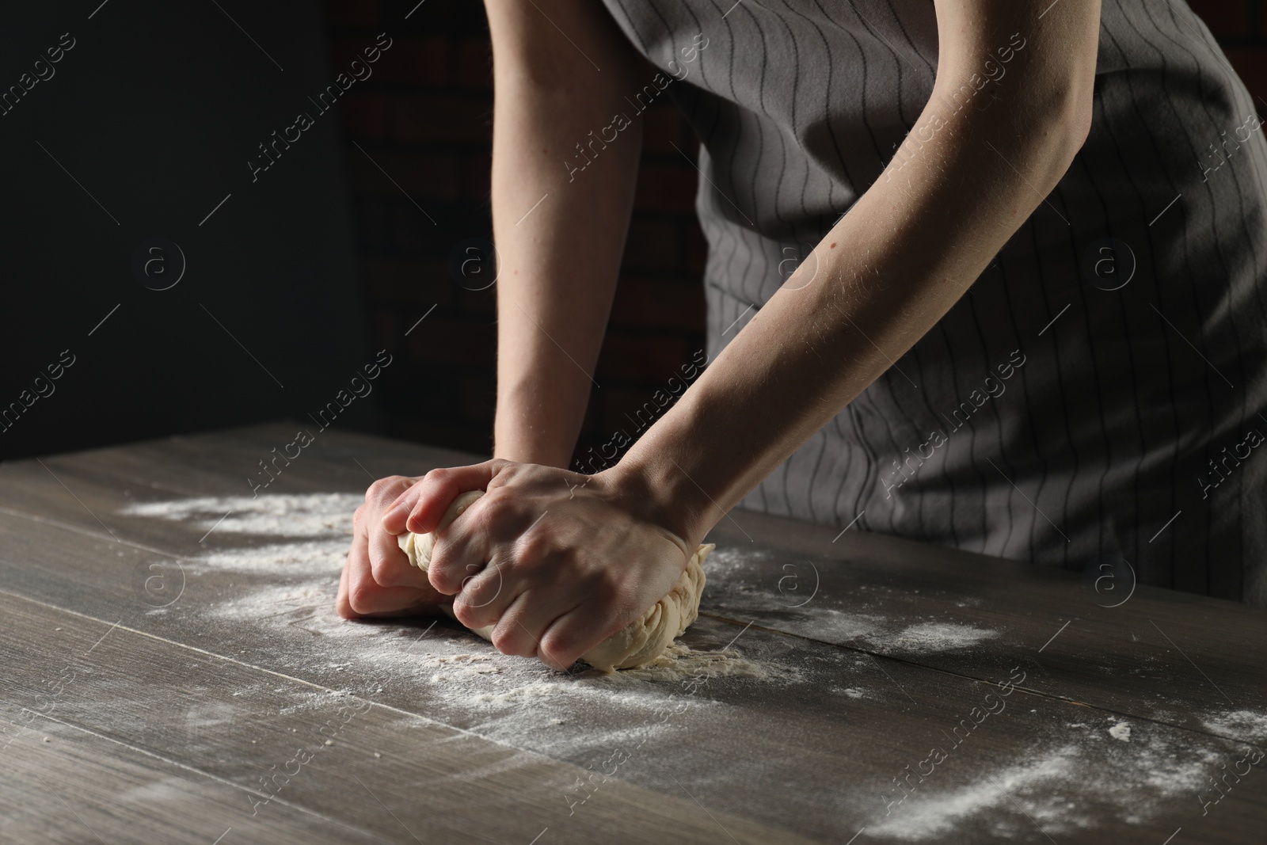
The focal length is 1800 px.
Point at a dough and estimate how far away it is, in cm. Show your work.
Pixel: (627, 637)
Edges: (397, 538), (683, 629)
Span in pixels = sqrt((683 - 397)^2 + (629 - 538)^2) = 300 px
True span: about 17.5 cm
Depth = focal length * true span / span in pixels = 1800 * 17.5 / 300 = 105.0 cm
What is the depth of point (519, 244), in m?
1.317
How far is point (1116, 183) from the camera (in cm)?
123.9
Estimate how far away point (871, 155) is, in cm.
125.8
